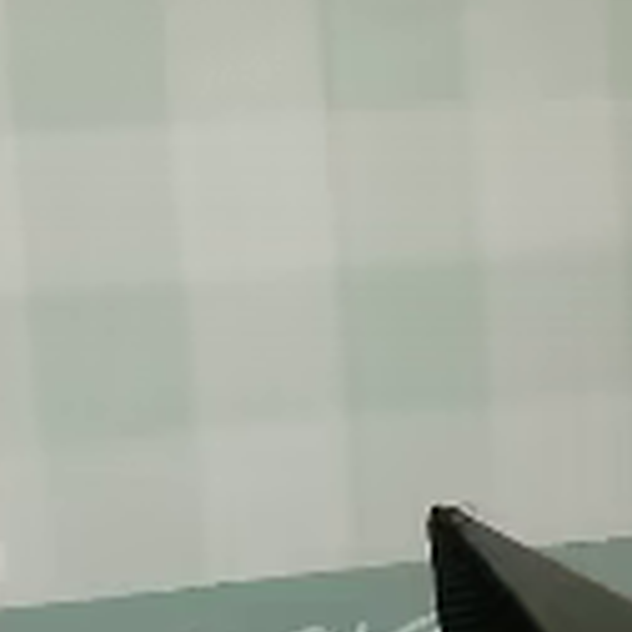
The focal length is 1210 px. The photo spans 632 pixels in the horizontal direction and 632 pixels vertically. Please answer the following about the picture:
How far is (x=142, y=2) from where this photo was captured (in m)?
0.296

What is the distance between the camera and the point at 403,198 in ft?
1.024

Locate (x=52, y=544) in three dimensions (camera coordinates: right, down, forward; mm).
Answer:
(-65, 57, 294)

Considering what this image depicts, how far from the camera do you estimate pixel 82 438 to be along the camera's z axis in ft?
0.970

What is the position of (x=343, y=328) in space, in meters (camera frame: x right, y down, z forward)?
(0.007, 0.003, 0.309)

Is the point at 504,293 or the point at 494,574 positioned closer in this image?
the point at 494,574

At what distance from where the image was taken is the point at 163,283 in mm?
299

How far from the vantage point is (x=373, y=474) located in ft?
1.024

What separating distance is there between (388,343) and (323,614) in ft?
0.236

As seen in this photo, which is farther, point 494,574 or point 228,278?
point 228,278

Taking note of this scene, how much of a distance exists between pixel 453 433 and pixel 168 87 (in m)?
0.115

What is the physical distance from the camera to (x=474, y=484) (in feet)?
1.043

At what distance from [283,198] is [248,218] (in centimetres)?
1.0

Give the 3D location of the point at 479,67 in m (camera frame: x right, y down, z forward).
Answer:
(0.041, -0.063, 0.315)

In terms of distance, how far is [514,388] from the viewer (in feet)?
1.049

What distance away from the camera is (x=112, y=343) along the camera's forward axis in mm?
297

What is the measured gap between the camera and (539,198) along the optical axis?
32.0cm

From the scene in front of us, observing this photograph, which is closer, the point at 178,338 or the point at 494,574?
the point at 494,574

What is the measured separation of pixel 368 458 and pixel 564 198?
8.5 centimetres

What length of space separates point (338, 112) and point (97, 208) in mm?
65

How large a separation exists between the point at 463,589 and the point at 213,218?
0.201 meters
